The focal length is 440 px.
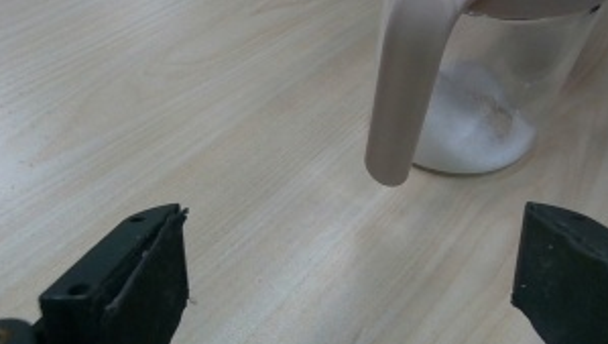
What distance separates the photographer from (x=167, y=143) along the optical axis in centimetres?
21.3

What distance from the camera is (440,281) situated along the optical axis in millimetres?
162

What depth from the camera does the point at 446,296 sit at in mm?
158

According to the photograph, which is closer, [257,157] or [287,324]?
[287,324]

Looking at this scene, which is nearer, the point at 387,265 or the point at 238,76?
the point at 387,265

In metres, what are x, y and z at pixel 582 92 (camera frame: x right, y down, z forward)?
(0.151, -0.043, 0.235)

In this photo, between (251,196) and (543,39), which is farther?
(251,196)

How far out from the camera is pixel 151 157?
20.7cm

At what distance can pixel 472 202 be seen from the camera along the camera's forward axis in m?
0.187

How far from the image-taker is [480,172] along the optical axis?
0.192 m

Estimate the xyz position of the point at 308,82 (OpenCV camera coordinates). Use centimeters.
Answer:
(0.2, -4.8, 24.3)

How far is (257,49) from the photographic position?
10.40 inches

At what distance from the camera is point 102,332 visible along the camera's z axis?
6.3cm

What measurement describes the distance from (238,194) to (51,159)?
91mm

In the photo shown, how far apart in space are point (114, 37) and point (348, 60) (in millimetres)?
142

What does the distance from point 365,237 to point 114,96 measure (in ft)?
0.499

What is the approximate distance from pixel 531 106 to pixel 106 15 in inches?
10.13

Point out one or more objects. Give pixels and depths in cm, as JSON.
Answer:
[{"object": "jar", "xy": [480, 74], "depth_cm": 15.9}]
